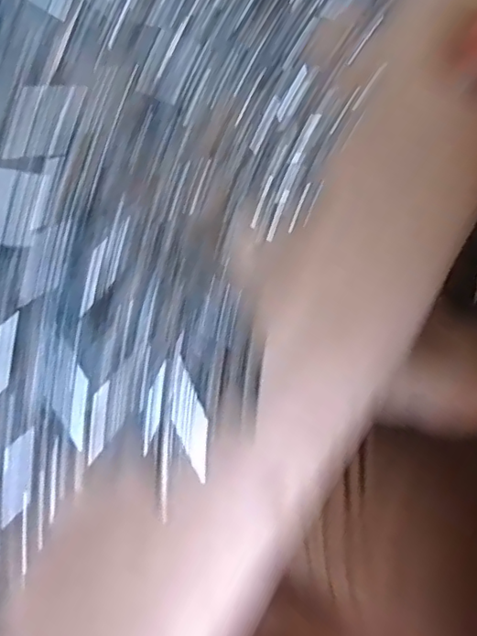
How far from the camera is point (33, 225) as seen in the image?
33.4 cm

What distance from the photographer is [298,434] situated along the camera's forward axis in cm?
35.3

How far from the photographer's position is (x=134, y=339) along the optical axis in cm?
34.3

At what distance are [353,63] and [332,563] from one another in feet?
1.213

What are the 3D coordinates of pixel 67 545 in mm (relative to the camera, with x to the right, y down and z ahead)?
(-95, 122, 337)

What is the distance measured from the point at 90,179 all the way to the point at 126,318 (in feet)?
0.306

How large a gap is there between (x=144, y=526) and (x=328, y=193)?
242mm

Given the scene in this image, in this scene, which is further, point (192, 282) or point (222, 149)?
point (222, 149)

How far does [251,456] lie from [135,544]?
7.7cm

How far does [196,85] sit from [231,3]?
7.2 centimetres

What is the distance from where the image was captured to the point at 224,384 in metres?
0.350

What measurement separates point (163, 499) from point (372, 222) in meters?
0.224

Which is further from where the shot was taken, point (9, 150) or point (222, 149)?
point (222, 149)

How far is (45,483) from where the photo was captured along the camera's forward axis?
1.109ft

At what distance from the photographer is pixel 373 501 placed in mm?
452

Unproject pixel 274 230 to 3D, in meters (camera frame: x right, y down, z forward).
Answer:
(0.024, -0.061, 0.395)

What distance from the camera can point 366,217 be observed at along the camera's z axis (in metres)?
0.410

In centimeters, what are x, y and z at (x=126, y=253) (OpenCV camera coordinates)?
(-6.8, -4.0, 34.7)

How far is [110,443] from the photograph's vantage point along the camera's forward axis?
33.6cm

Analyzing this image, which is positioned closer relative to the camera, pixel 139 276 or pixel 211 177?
pixel 139 276

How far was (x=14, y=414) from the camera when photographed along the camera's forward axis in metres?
0.329
